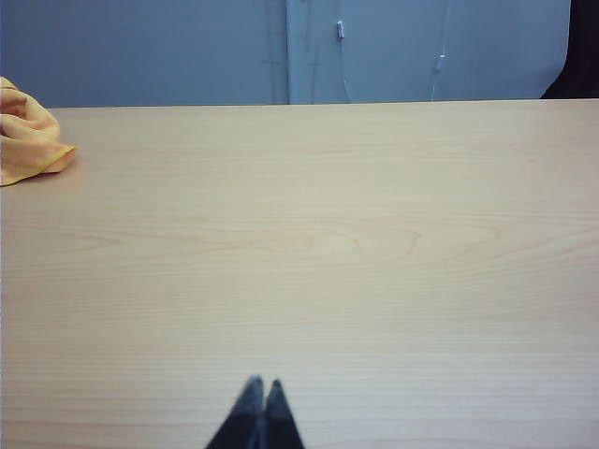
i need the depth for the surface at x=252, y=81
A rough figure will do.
approx. 184 cm
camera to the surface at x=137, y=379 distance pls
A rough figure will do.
approx. 26 cm
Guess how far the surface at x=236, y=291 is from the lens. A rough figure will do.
approx. 32 cm
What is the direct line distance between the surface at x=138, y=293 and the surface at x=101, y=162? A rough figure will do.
approx. 26 cm
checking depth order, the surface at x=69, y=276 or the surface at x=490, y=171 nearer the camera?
the surface at x=69, y=276
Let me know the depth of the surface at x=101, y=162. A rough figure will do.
approx. 52 cm
